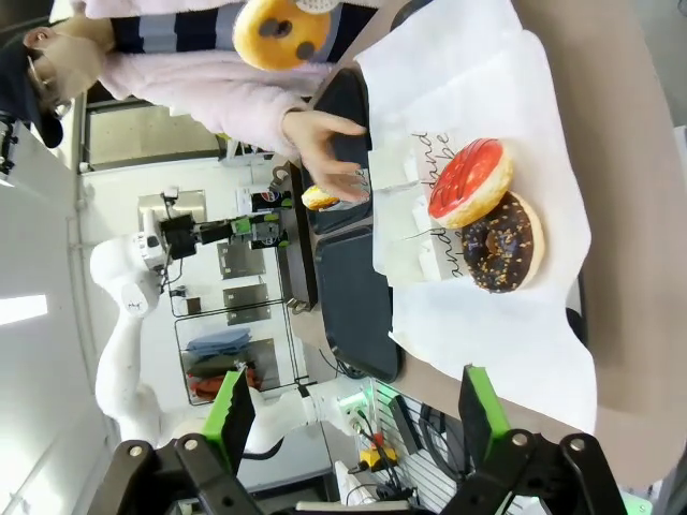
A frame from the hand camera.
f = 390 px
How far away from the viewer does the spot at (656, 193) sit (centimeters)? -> ~21.3 cm
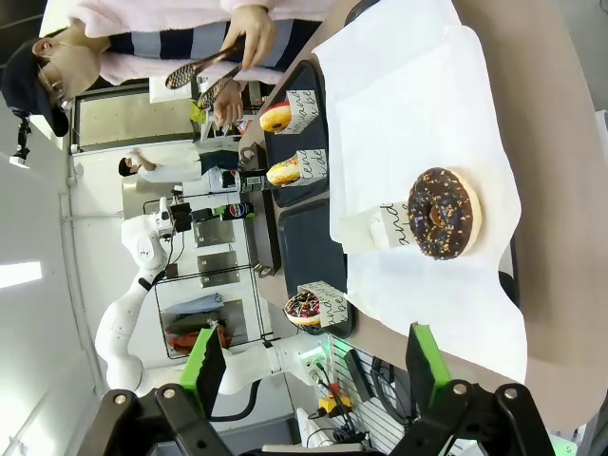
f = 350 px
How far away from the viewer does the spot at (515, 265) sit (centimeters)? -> ~28.9 cm
